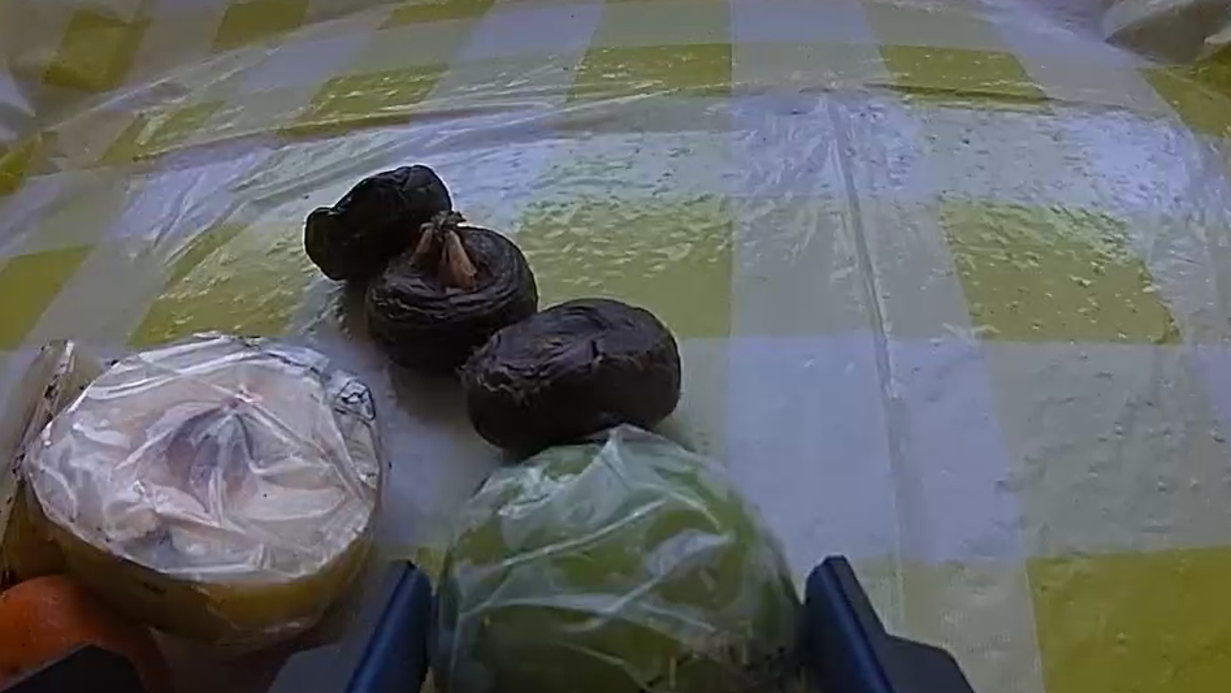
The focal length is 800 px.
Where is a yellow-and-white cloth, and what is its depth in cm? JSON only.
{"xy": [1127, 172], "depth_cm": 20.9}
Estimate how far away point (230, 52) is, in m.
0.37
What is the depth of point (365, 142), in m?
0.27
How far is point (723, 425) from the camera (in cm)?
16.0
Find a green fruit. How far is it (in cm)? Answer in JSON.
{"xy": [614, 653], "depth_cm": 9.8}
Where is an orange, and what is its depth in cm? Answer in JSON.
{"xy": [37, 618], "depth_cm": 10.3}
